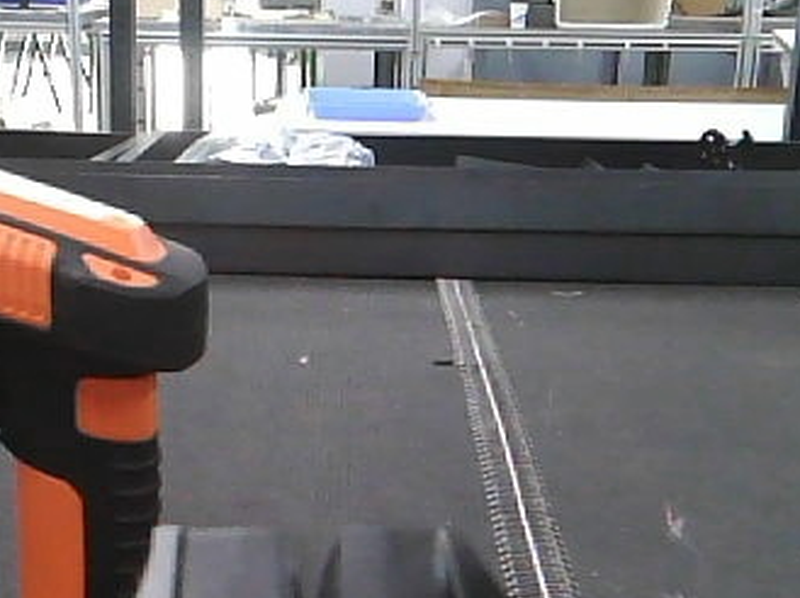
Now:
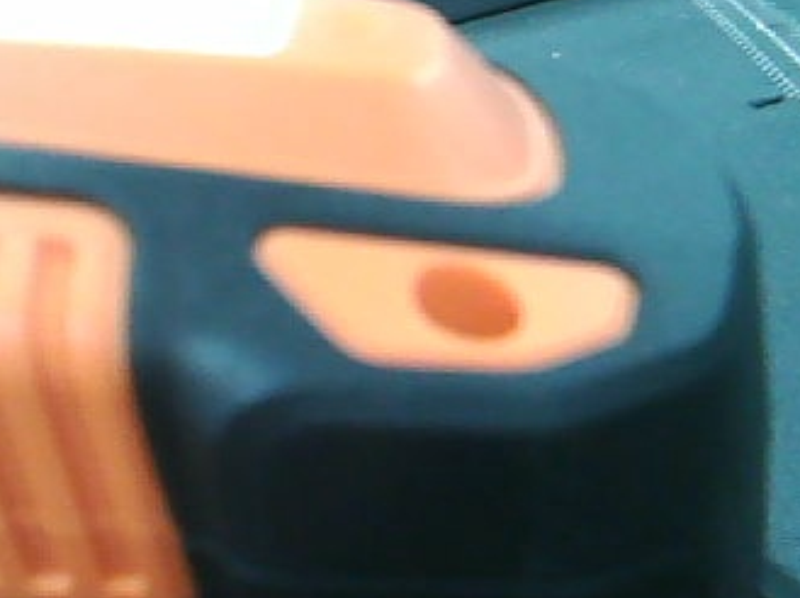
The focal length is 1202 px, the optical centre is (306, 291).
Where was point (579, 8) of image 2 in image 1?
[373, 286]
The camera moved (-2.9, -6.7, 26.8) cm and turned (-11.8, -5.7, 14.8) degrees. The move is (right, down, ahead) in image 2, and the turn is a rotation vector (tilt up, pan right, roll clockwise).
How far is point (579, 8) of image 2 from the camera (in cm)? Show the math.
In image 1: (373, 286)
Lens distortion: small
Corrected for the turn = (373, 286) rotated by (11.8, 5.7, -14.8) degrees = (460, 2)
Parallax in x = 460 - 579 = -119 px
Pixels from centre = 460 - 306 = 154 px
Depth = (focal length * move right - pixels from centre * move ahead) / parallax = (1202 * (-2.9) - 154 * 26.8) / (-119) = (-3485.8 - 4127.2) / (-119) = -7613 / (-119) = 64.0 cm
